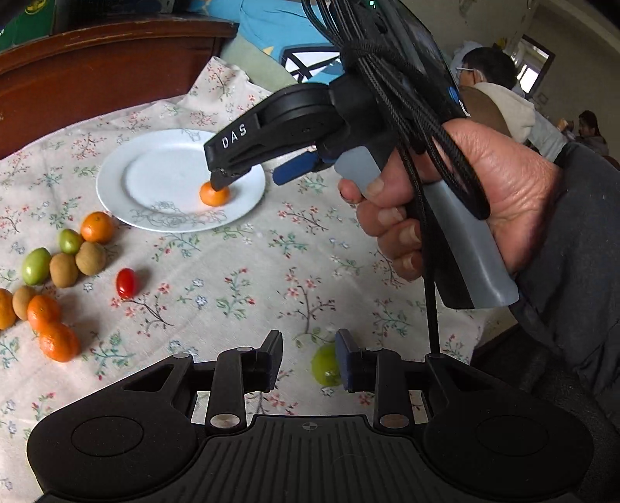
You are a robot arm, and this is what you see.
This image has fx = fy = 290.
What's the camera's distance to the cherry tomato at (x=127, y=283)? Round it. 20 cm
Estimate the camera's range to the spot at (x=321, y=238). Round it. 32 cm
Which sits in front relative to the camera, the plate or the spot at (x=374, y=358)? The spot at (x=374, y=358)
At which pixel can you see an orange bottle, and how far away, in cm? There isn't an orange bottle in this view.
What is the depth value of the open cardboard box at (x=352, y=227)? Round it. I can't tell, because I don't see any open cardboard box.
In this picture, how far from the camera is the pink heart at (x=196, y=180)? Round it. I don't see any pink heart in this image.
